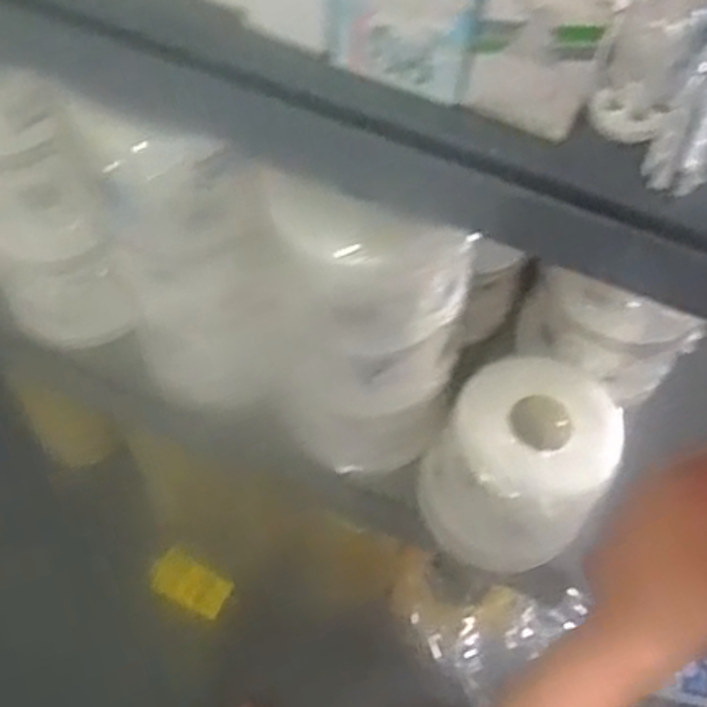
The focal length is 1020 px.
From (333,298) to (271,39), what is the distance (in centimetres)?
19.6

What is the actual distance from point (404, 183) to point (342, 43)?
0.08 meters

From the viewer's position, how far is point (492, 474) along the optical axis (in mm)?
792

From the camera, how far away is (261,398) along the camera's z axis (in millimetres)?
891

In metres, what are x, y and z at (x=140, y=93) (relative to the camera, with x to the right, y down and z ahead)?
(-0.115, -0.140, 0.553)

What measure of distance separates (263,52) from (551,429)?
42.9 cm

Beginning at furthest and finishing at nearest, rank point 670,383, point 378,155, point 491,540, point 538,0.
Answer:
point 670,383, point 491,540, point 378,155, point 538,0

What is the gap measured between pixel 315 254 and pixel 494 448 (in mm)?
256

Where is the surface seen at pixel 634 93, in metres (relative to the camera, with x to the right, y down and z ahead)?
(0.125, -0.115, 0.460)

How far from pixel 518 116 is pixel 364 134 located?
0.08 metres

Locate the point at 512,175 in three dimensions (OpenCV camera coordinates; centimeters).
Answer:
(7.2, -8.1, 46.8)

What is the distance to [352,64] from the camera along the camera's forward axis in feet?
1.55

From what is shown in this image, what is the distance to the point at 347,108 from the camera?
491mm

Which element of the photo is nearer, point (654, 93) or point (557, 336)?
point (654, 93)

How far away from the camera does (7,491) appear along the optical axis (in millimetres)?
1497

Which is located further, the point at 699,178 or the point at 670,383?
the point at 670,383

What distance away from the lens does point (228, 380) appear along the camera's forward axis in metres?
0.87

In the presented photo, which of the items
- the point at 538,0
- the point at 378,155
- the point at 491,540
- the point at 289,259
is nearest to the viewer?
the point at 538,0

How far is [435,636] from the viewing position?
97.6 cm

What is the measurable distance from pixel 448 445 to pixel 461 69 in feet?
1.40

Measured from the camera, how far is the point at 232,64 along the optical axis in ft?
1.65

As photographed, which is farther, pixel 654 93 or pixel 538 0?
pixel 654 93

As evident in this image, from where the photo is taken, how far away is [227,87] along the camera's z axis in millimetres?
518
